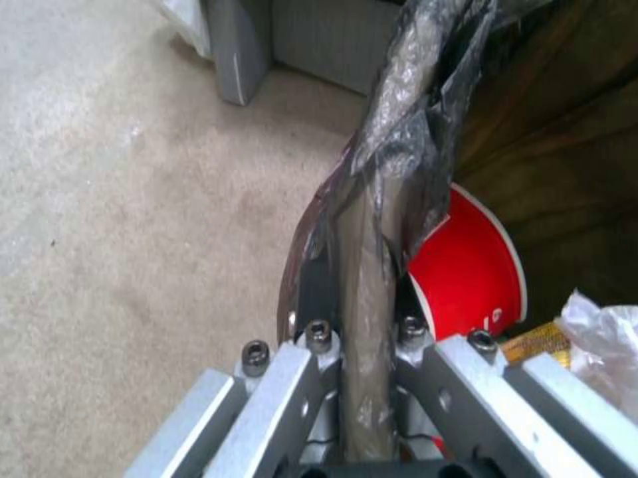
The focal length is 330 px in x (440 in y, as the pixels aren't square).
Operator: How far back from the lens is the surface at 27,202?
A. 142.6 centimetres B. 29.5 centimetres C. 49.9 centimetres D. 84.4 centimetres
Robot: C
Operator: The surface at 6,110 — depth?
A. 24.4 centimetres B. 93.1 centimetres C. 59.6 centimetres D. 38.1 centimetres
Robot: C
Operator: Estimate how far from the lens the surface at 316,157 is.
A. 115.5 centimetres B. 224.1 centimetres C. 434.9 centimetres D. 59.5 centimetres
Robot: D
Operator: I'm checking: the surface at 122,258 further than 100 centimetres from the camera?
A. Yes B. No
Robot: B
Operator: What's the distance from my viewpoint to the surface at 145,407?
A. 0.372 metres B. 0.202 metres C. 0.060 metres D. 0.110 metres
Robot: A
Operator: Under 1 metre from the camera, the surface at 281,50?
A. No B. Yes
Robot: B
